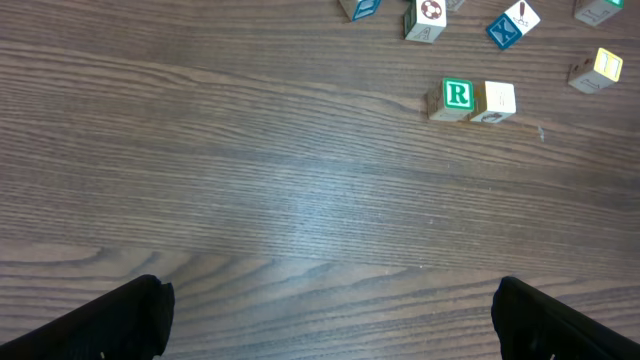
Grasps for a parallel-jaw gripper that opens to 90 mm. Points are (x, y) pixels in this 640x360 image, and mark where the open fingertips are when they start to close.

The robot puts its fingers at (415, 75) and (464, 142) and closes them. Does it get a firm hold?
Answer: Yes

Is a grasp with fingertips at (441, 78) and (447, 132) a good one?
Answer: Yes

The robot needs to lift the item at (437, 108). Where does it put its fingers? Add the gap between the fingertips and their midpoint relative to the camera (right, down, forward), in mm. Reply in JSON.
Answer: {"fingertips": [[424, 137], [463, 73]], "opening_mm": 85, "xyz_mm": [121, -75, 318]}

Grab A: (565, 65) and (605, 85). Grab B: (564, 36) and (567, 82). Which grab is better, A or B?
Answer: A

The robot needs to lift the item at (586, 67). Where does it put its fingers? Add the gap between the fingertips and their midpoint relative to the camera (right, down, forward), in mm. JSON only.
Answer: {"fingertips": [[582, 54], [589, 98]], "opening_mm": 54, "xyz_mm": [293, -116, 355]}

